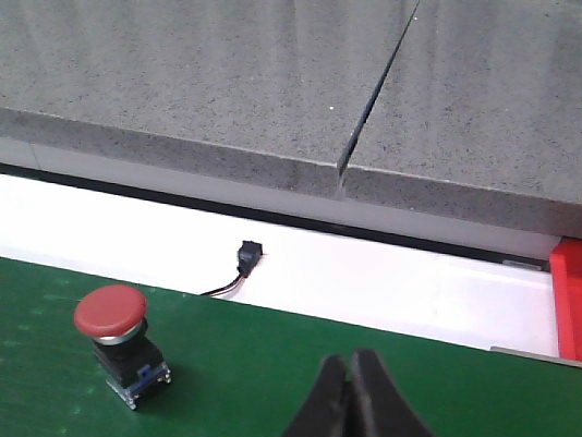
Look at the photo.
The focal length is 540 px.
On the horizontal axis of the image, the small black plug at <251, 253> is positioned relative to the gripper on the left.
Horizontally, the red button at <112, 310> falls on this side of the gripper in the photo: left
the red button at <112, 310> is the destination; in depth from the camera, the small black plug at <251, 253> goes closer
